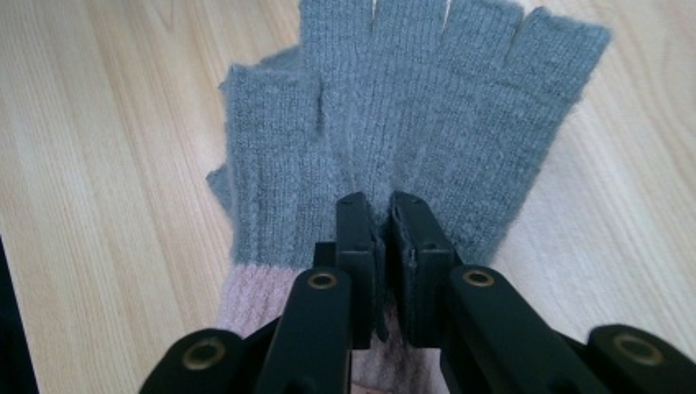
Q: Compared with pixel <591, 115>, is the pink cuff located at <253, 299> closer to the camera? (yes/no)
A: yes
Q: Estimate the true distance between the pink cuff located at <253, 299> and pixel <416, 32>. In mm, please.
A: 95mm
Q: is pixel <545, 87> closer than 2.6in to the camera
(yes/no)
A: no
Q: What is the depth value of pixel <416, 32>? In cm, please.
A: 10.7cm
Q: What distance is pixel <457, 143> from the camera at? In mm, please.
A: 104mm
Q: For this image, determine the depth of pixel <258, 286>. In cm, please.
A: 11.1cm
